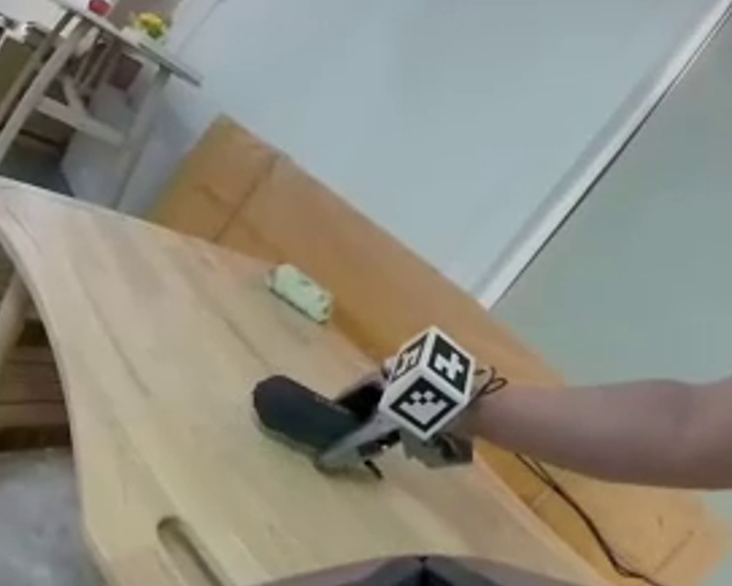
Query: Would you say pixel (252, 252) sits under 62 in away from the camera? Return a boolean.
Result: true
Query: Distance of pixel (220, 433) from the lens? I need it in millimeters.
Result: ~408 mm
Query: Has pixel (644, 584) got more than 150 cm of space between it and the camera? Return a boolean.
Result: false
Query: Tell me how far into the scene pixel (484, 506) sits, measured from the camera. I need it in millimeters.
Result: ~630 mm
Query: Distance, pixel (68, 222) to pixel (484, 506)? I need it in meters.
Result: ~0.838 m
